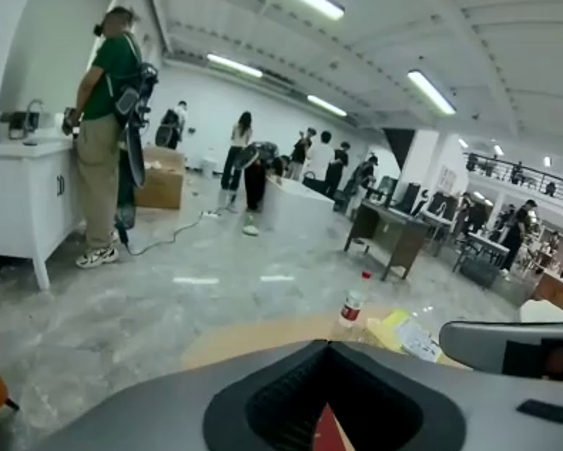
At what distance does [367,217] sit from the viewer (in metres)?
2.60

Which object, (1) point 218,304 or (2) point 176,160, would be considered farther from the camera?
(2) point 176,160

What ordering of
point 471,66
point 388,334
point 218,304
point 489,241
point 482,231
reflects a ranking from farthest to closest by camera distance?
point 482,231 → point 489,241 → point 471,66 → point 218,304 → point 388,334

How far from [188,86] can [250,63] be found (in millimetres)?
1490

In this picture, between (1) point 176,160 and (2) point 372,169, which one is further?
(2) point 372,169

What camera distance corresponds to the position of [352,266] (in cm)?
238.9

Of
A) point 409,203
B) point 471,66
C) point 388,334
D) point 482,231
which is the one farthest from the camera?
point 409,203

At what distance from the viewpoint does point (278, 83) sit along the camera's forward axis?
4706 mm

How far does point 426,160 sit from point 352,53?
292.9 cm

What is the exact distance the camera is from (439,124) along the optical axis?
11.690 feet

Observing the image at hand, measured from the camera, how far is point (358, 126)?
17.150 ft

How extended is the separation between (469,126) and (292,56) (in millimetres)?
3627

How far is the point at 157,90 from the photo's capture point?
4.20m

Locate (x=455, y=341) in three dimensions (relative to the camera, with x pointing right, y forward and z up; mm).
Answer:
(99, 89, -69)

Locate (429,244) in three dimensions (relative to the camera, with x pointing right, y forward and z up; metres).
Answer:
(2.959, 3.658, -0.370)

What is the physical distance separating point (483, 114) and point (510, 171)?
1.65m

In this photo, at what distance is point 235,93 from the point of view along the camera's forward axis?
4.75 meters

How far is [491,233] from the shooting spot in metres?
2.94

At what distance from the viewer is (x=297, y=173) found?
13.889 feet

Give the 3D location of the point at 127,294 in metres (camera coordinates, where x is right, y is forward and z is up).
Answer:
(-0.954, 1.185, -0.402)

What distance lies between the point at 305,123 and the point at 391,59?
282.5 cm

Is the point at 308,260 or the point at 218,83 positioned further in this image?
the point at 218,83

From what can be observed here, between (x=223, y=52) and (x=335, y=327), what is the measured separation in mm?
5138
